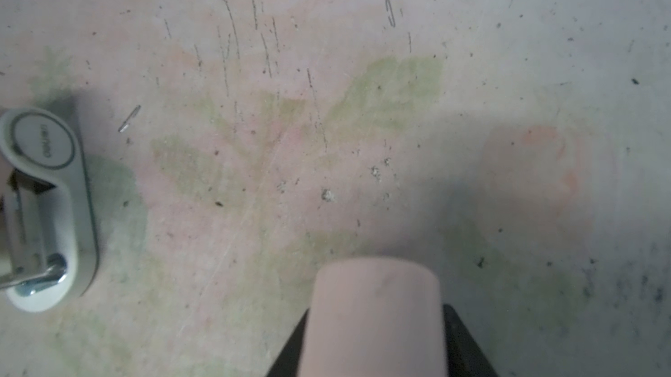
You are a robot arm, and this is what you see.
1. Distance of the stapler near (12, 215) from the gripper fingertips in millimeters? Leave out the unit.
123
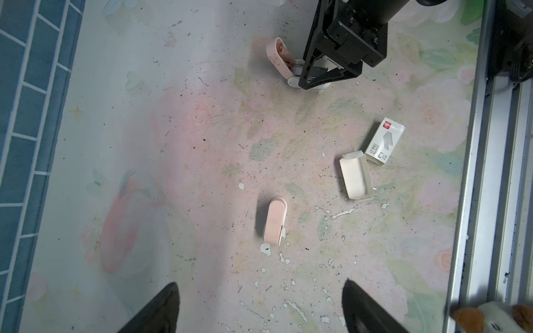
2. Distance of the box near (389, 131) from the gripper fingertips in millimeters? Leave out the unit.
269
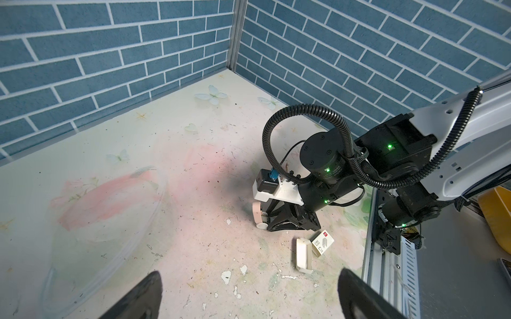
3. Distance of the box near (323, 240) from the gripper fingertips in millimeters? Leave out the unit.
366
